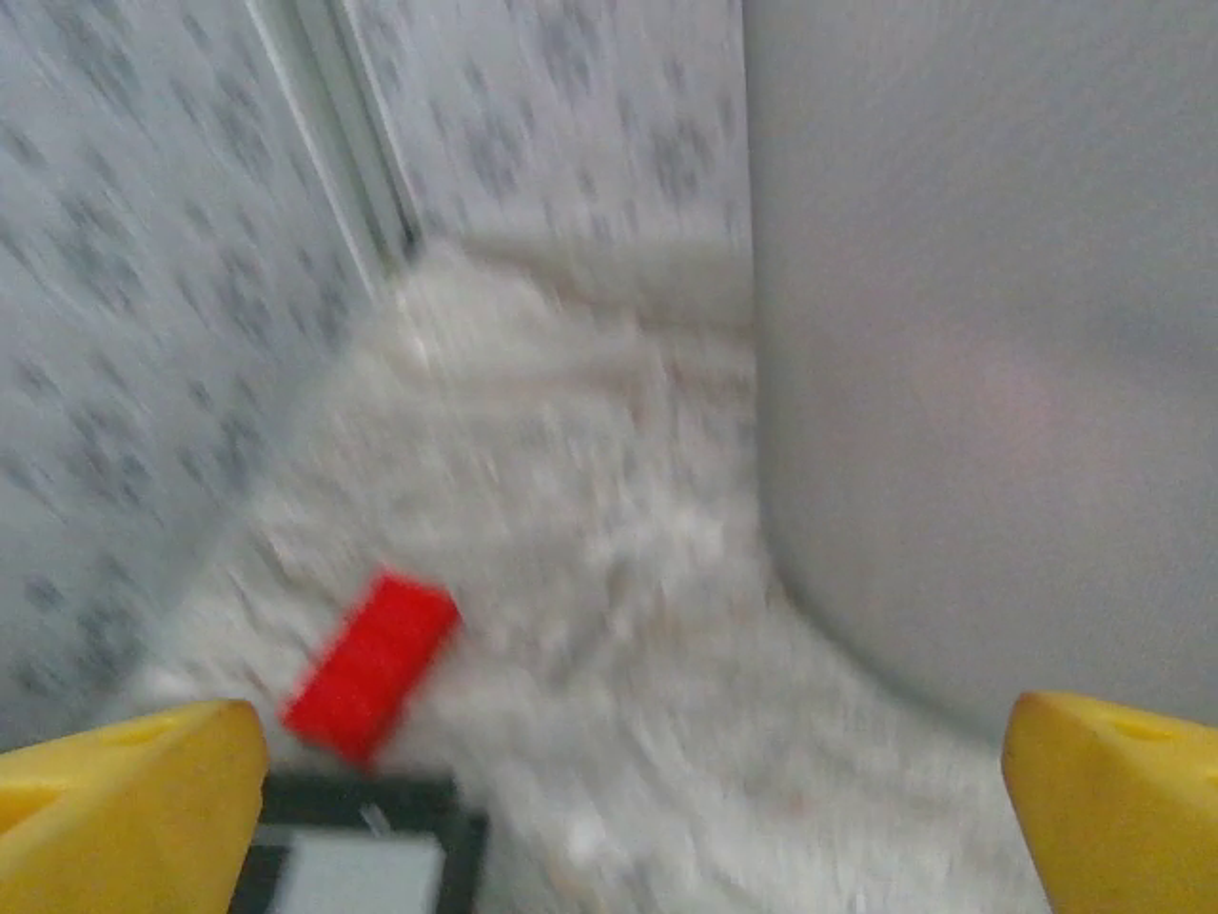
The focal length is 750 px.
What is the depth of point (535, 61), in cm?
41.1
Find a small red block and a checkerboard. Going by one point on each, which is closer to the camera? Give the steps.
Small red block: at (372, 663), depth ≈ 25.5 cm
Checkerboard: at (364, 867), depth ≈ 19.4 cm
Compare the depths: 19.4 < 25.5
Closer: checkerboard
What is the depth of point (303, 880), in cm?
19.3
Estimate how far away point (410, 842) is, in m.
0.197
